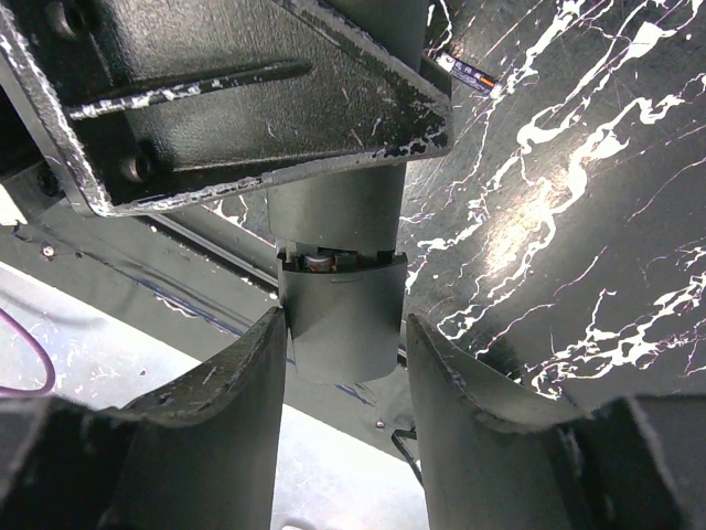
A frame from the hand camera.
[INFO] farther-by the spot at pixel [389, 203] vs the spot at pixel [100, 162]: 2.7 cm
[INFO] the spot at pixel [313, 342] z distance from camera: 14.6 cm
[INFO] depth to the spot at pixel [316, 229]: 12.0 cm
